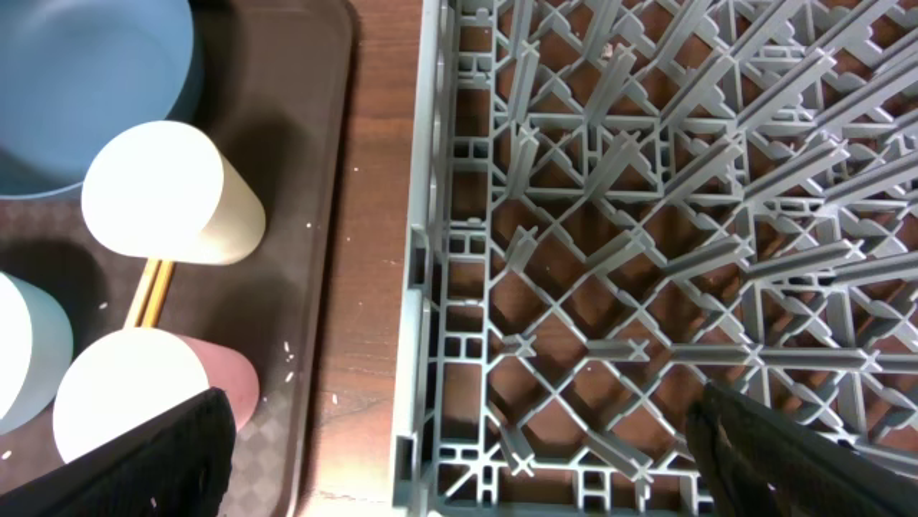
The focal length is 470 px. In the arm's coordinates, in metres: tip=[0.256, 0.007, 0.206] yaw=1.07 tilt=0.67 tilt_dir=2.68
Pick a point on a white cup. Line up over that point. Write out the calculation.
White cup: pixel (174, 208)
Where the gripper would land: (465, 389)
Error right in the image ~ -0.152 m
Error up in the image ~ 0.092 m
Image right, in the arm's axes = (cos(yaw), sin(yaw)) = (cos(1.07), sin(1.07)) = (0.480, 0.877)
Image up, in the arm's axes = (-sin(yaw), cos(yaw)) = (-0.877, 0.480)
Move = error right * image right + error up * image up = -0.152 * (0.480, 0.877) + 0.092 * (-0.877, 0.480) = (-0.154, -0.089) m
Target = tip + move = (0.256, 0.007) + (-0.154, -0.089) = (0.102, -0.082) m
Length of the move = sqrt((-0.154)**2 + (-0.089)**2) = 0.178 m
Lined up to begin with (within 0.02 m)? 0.178 >= 0.02, so no
